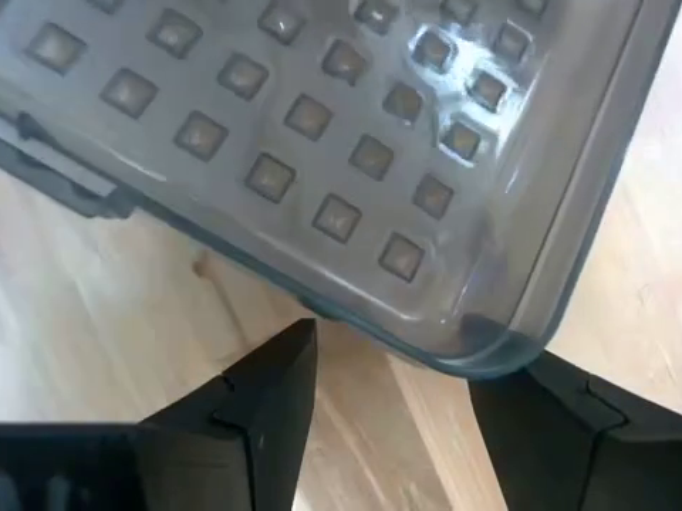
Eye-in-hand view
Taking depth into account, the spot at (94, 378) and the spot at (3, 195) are 49mm apart.
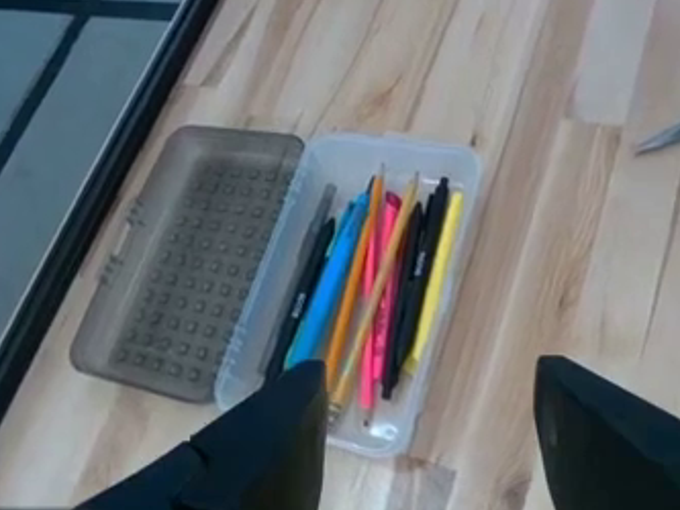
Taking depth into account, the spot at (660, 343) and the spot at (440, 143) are 198mm apart.
